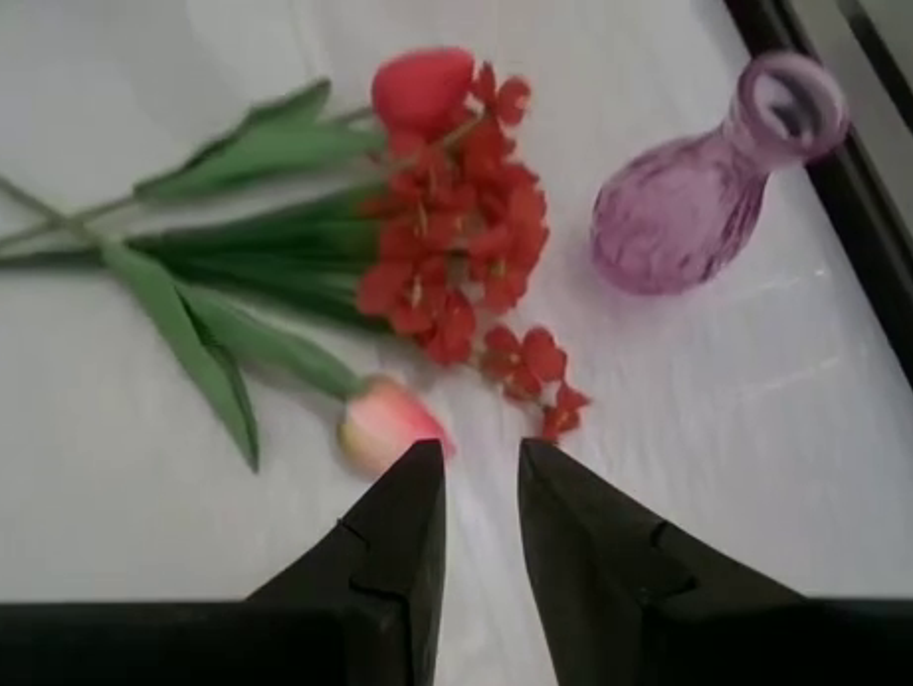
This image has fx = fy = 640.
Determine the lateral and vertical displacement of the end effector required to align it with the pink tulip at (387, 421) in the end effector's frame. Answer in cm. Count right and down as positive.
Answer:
(-2.3, 4.5)
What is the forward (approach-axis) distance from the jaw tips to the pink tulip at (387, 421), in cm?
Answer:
11.0
